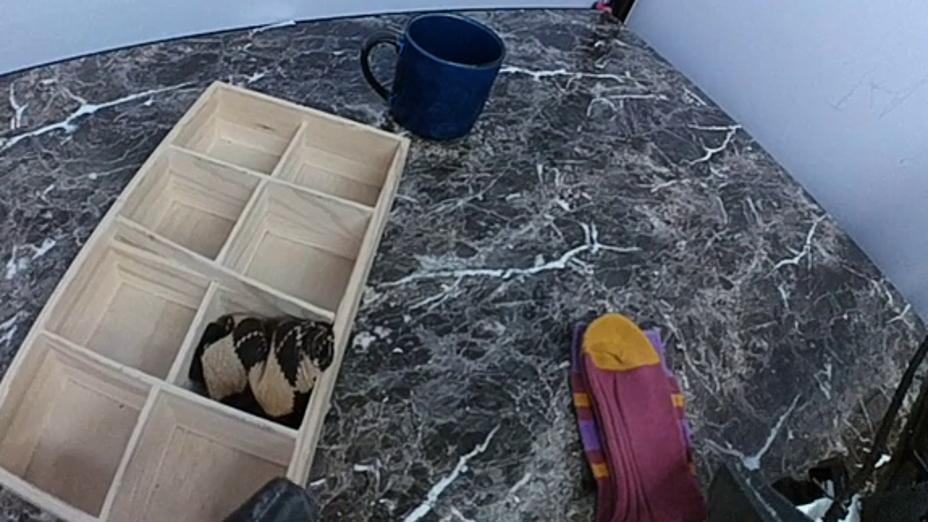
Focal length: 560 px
<question>Which of the gripper's sides, left or right, faces the sock at 629,401 from the wrist camera's view?
a: right
b: left</question>
<answer>a</answer>
<question>In the camera image, does the sock at 629,401 fail to be on the gripper's right?
a: no
b: yes</question>
<answer>a</answer>
